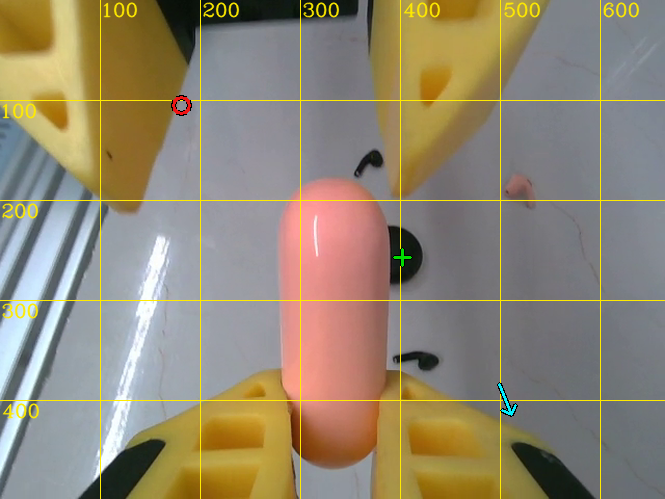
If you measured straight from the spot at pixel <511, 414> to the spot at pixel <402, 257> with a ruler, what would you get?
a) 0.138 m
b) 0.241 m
a
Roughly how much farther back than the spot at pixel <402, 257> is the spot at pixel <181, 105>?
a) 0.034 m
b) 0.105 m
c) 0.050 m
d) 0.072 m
d
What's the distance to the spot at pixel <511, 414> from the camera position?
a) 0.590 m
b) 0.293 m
b
